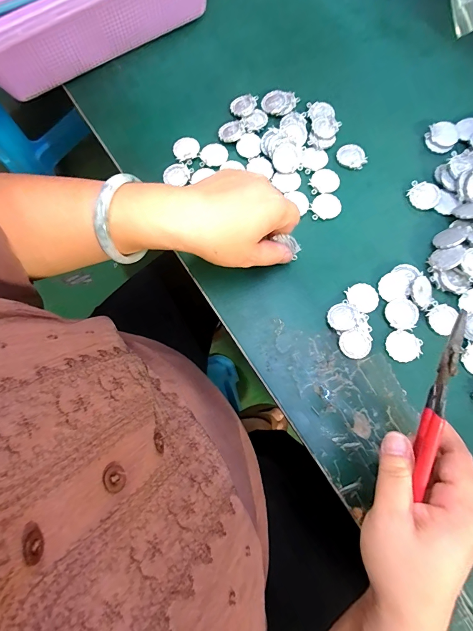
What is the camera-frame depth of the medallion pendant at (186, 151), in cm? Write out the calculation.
Edges: (172, 149), (200, 149)
Physical size across the view ~ 2.9 cm
Size in pixels = 200 - 172 = 28 px
Focal length ~ 330 px
Distance from the camera = focal length * physical size / size in pixels = 330 * 2.9 / 28 = 34.2 cm
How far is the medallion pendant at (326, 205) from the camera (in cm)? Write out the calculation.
Edges: (310, 207), (341, 207)
Physical size across the view ~ 3.1 cm
Size in pixels = 341 - 310 = 31 px
Distance from the camera = focal length * physical size / size in pixels = 330 * 3.1 / 31 = 33.0 cm
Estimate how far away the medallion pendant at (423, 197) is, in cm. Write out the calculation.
Edges: (406, 195), (441, 195)
Physical size across the view ~ 3.5 cm
Size in pixels = 441 - 406 = 35 px
Distance from the camera = focal length * physical size / size in pixels = 330 * 3.5 / 35 = 33.0 cm
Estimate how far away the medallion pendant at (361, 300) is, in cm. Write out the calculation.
Edges: (348, 287), (375, 309)
Physical size across the view ~ 3.2 cm
Size in pixels = sqrt((375 - 348)**2 + (309 - 287)**2) = 35 px
Distance from the camera = focal length * physical size / size in pixels = 330 * 3.2 / 35 = 30.2 cm
